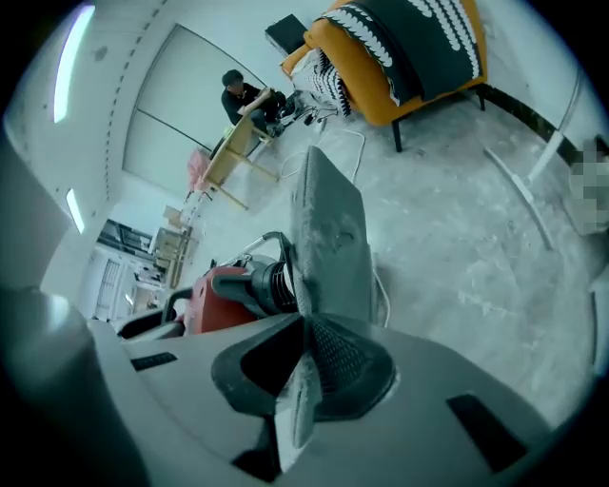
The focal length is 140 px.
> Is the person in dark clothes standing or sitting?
Sitting
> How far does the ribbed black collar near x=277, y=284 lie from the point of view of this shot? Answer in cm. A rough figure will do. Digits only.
14
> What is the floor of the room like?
It is a smooth, pale grey floor with some marks and stains on it.
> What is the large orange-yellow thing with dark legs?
It is a sofa with a dark and white patterned cover draped over it.
